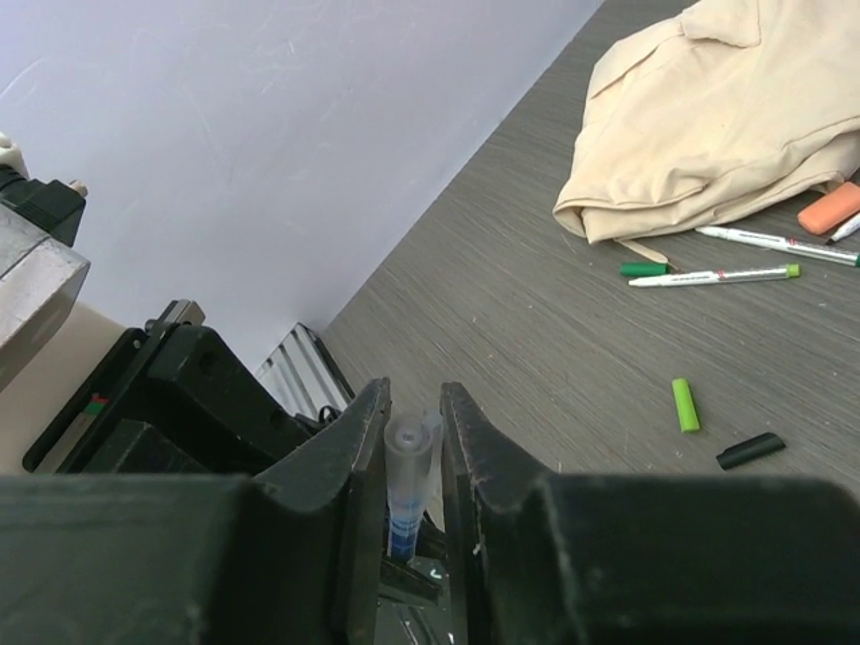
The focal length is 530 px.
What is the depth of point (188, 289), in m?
0.721
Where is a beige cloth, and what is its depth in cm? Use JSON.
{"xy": [723, 110], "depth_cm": 46.2}
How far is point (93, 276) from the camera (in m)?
0.658
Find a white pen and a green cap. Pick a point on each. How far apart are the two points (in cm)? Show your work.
White pen: at (774, 242), depth ≈ 41.0 cm
Green cap: at (688, 419), depth ≈ 38.5 cm
Offset across the image ≈ 15.7 cm
Depth offset = 41.0 - 38.5 = 2.5 cm
Total distance = sqrt(offset across the image^2 + depth offset^2) = sqrt(15.7^2 + 2.5^2) = 15.9 cm
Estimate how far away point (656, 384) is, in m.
0.426
